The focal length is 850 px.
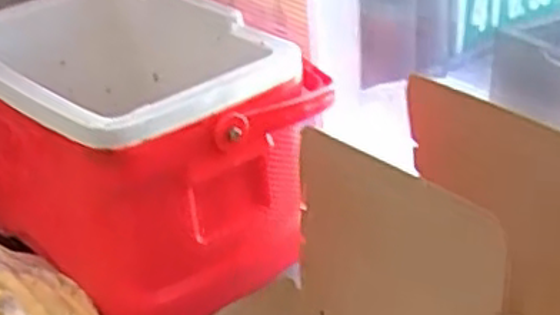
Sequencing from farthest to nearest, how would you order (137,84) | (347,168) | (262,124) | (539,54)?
(539,54) → (137,84) → (262,124) → (347,168)

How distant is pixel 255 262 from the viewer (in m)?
0.744

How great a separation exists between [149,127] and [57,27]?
26.9 centimetres

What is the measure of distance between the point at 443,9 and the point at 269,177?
101.1cm

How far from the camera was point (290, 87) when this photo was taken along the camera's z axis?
2.287 ft

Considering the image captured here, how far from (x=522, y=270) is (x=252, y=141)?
0.245 metres

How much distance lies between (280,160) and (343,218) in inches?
3.89

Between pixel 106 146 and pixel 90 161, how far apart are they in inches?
1.04

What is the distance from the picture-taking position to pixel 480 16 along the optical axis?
1.732 m

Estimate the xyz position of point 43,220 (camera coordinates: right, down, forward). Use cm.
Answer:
(-20.2, 5.4, 73.2)

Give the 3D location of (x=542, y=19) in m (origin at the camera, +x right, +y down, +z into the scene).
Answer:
(0.538, -0.285, 1.743)

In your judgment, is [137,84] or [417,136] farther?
[137,84]

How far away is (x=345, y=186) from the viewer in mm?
622

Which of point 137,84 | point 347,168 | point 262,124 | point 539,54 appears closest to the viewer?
point 347,168

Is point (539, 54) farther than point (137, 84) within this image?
Yes

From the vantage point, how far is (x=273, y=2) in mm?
819

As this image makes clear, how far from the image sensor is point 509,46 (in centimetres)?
168.5

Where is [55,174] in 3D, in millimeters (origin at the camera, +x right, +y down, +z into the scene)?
(-178, 14, 678)

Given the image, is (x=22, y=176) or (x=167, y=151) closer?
(x=167, y=151)

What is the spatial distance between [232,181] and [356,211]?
0.379ft

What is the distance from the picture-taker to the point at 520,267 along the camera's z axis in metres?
0.689

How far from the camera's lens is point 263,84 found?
0.673m

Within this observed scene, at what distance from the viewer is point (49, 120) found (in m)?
0.641
